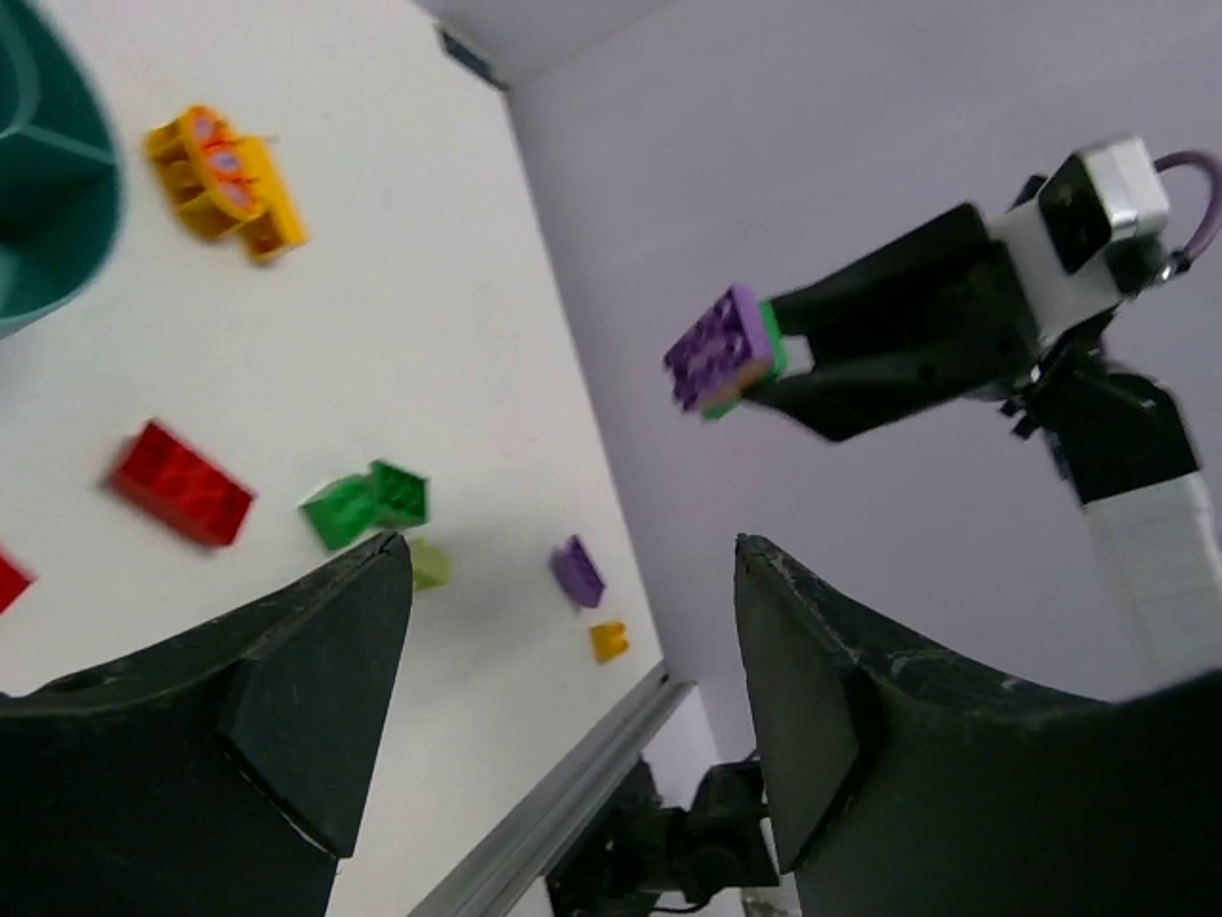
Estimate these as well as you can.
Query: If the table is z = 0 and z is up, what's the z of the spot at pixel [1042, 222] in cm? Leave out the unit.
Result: 39.6
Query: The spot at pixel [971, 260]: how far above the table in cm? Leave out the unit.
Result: 36.5
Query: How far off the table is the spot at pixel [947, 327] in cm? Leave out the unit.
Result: 34.8
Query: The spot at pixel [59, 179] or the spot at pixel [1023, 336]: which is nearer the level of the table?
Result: spot at pixel [59, 179]
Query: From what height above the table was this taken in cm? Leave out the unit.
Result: 32.9
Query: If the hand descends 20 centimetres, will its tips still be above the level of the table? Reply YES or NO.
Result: YES
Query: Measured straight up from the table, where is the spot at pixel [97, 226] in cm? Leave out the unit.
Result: 8.5
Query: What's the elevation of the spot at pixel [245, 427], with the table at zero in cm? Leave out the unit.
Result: 0.0
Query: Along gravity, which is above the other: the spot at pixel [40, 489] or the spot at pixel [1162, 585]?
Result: spot at pixel [1162, 585]
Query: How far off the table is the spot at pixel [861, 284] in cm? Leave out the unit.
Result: 31.8
